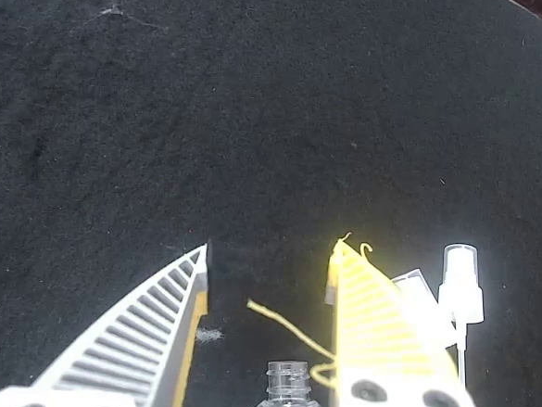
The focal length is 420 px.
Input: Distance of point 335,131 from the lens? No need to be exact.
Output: Roughly 26 cm.
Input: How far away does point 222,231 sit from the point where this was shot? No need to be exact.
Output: Roughly 22 cm.
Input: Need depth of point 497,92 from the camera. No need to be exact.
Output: Roughly 32 cm.
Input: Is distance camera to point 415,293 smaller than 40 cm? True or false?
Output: True.
